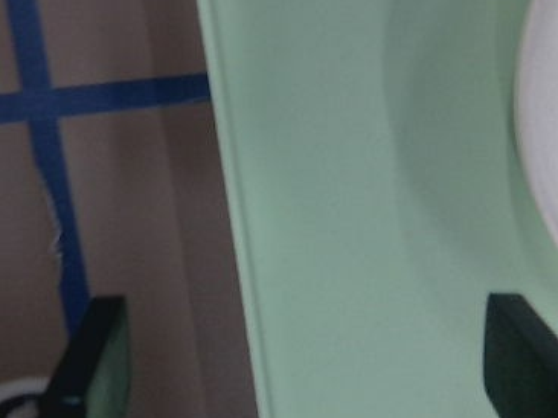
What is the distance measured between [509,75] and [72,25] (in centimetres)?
15.6

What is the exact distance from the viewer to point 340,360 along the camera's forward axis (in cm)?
26.9

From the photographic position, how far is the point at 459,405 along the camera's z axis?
0.283m

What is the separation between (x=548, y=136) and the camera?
10.49 inches

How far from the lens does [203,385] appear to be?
0.261 meters

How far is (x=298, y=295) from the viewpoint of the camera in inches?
10.25

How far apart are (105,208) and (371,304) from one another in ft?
0.336

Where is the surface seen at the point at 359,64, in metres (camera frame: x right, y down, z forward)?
(0.028, -0.051, 0.249)

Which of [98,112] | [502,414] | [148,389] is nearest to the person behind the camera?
[502,414]

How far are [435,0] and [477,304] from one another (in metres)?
0.114

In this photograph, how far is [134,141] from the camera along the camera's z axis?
23.8 centimetres

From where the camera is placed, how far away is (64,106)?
0.758ft

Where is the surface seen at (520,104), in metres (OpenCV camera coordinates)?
(0.085, -0.037, 0.253)

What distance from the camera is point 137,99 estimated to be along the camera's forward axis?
236mm

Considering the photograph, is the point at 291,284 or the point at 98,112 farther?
the point at 291,284

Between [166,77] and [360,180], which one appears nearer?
[166,77]

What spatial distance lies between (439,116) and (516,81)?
0.094ft

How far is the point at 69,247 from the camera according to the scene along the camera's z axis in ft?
0.789

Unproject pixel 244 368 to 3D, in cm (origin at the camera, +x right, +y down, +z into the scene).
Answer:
(-1.3, 5.8, 26.3)

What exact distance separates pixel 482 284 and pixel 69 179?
15.7cm

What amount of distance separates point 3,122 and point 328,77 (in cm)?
11.0

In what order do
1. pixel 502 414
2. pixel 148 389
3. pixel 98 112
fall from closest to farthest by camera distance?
pixel 502 414, pixel 98 112, pixel 148 389
